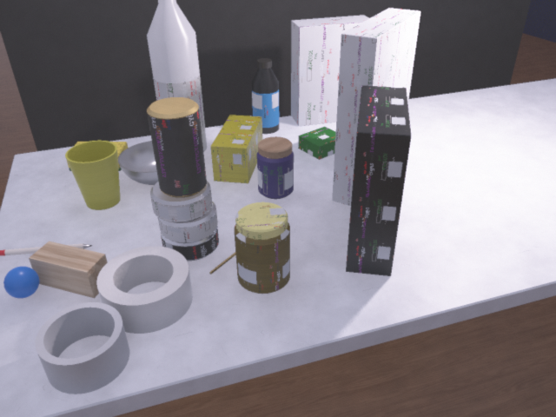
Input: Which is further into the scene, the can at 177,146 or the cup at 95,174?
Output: cup
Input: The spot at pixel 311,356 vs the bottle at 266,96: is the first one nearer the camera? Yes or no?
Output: Yes
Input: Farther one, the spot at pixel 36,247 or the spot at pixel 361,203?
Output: spot at pixel 36,247
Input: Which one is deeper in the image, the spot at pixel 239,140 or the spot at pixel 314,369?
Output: spot at pixel 314,369
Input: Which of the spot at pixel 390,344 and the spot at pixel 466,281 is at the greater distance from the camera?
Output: spot at pixel 390,344
